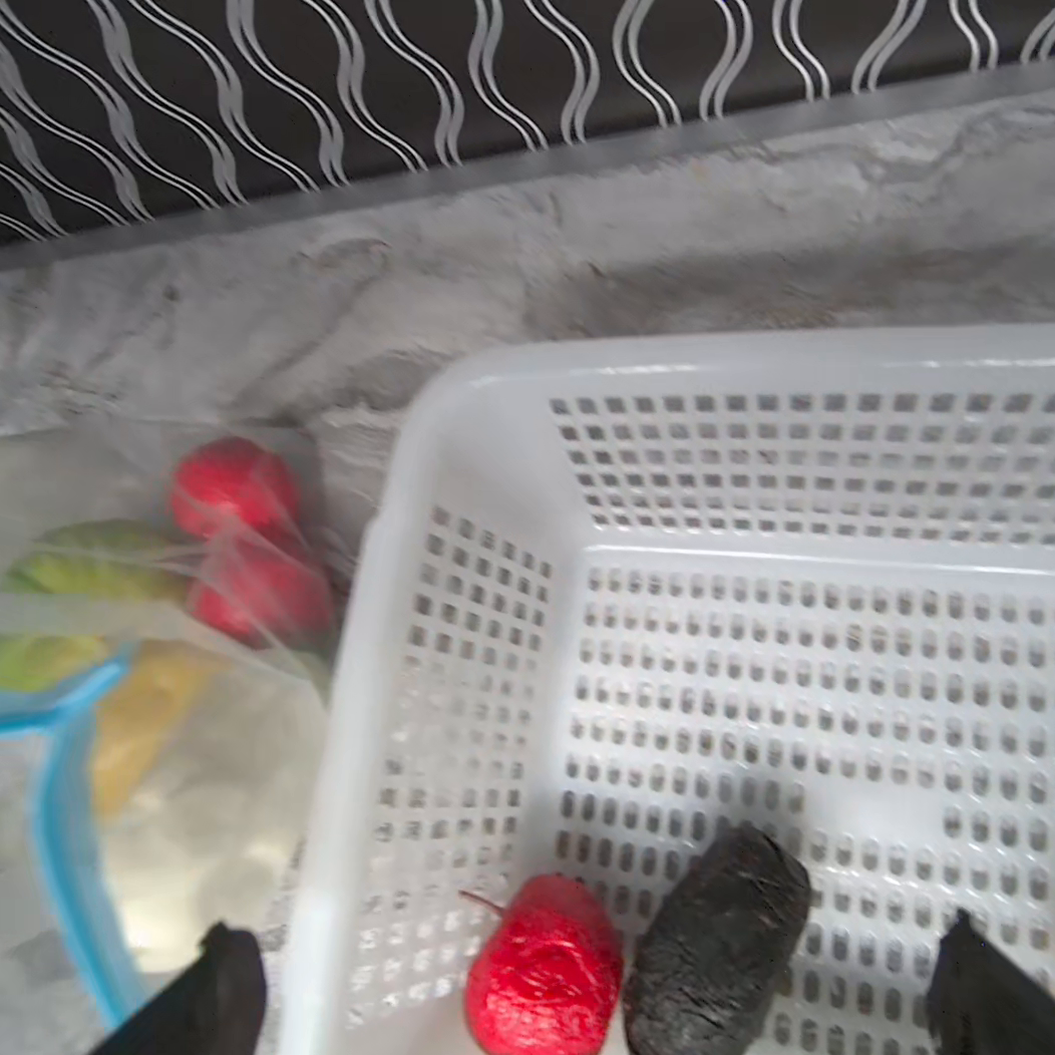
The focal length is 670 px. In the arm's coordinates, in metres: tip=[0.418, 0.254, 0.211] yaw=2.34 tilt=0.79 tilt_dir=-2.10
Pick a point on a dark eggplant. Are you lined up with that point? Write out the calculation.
Dark eggplant: at (712, 959)
Where the gripper would land if lowered vertically: (709, 857)
Error right in the image ≈ 0.000 m
Error up in the image ≈ -0.028 m
Image right, in the arm's axes = (cos(yaw), sin(yaw)) = (cos(2.34), sin(2.34)) = (-0.696, 0.718)
Image up, in the arm's axes = (-sin(yaw), cos(yaw)) = (-0.718, -0.696)
Move = error right × image right + error up × image up = 0.000 × (-0.696, 0.718) + (-0.028) × (-0.718, -0.696) = (0.020, 0.019) m
Target = tip + move = (0.418, 0.254) + (0.020, 0.019) = (0.438, 0.273) m
Distance to move = √(0.020² + 0.019²) = 0.028 m
Lined up (within 0.02 m)? 0.028 ≥ 0.02, so no
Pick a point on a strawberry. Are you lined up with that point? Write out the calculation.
Strawberry: at (542, 979)
Where the gripper would land if lowered vertically: (709, 857)
Error right in the image ≈ -0.056 m
Error up in the image ≈ -0.035 m
Image right, in the arm's axes = (cos(yaw), sin(yaw)) = (cos(2.34), sin(2.34)) = (-0.696, 0.718)
Image up, in the arm's axes = (-sin(yaw), cos(yaw)) = (-0.718, -0.696)
Move = error right × image right + error up × image up = -0.056 × (-0.696, 0.718) + (-0.035) × (-0.718, -0.696) = (0.064, -0.016) m
Target = tip + move = (0.418, 0.254) + (0.064, -0.016) = (0.482, 0.238) m
Distance to move = √(0.064² + (-0.016)²) = 0.066 m
Lined up (within 0.02 m)? 0.066 ≥ 0.02, so no
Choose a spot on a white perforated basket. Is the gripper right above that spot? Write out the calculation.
White perforated basket: at (921, 359)
Where the gripper would land if lowered vertically: (709, 857)
Error right in the image ≈ 0.076 m
Error up in the image ≈ 0.134 m
Image right, in the arm's axes = (cos(yaw), sin(yaw)) = (cos(2.34), sin(2.34)) = (-0.696, 0.718)
Image up, in the arm's axes = (-sin(yaw), cos(yaw)) = (-0.718, -0.696)
Move = error right × image right + error up × image up = 0.076 × (-0.696, 0.718) + 0.134 × (-0.718, -0.696) = (-0.149, -0.039) m
Target = tip + move = (0.418, 0.254) + (-0.149, -0.039) = (0.269, 0.215) m
Distance to move = √((-0.149)² + (-0.039)²) = 0.154 m
Lined up (within 0.02 m)? 0.154 ≥ 0.02, so no
